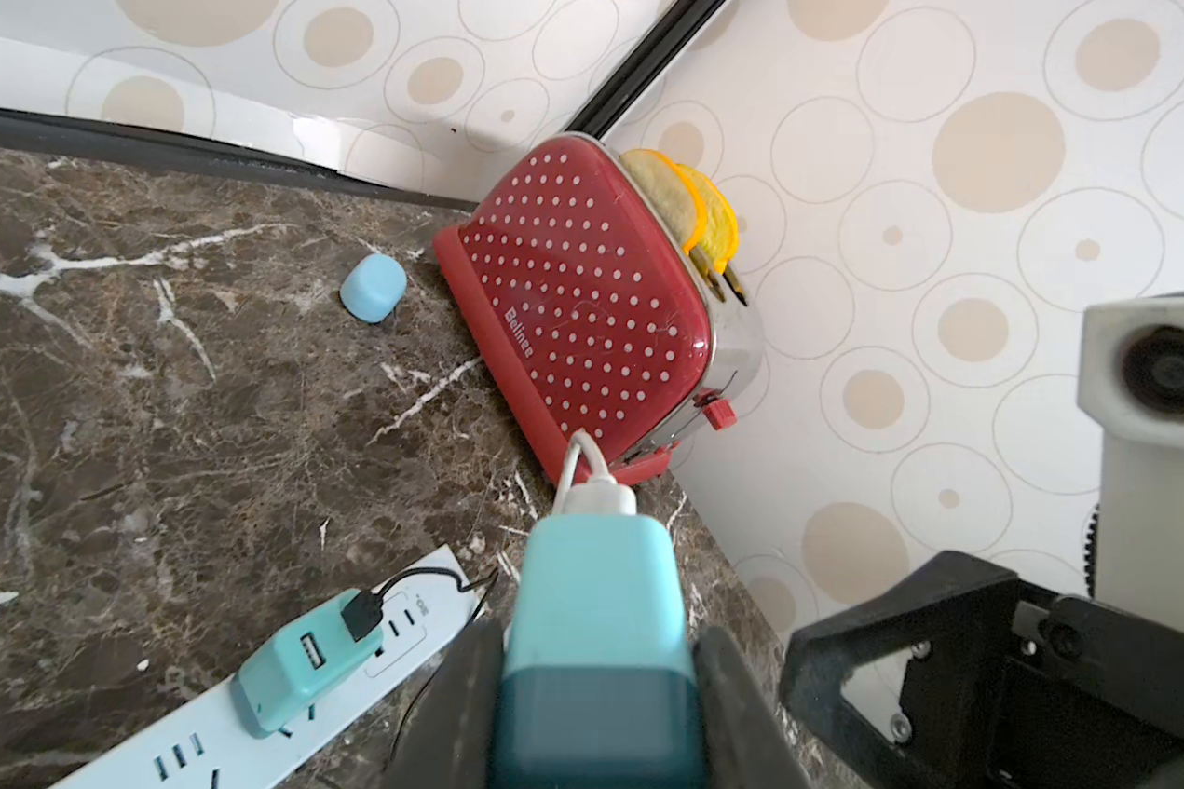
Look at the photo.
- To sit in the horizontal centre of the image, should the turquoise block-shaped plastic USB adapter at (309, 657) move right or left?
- right
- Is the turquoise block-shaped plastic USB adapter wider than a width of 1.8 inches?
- no
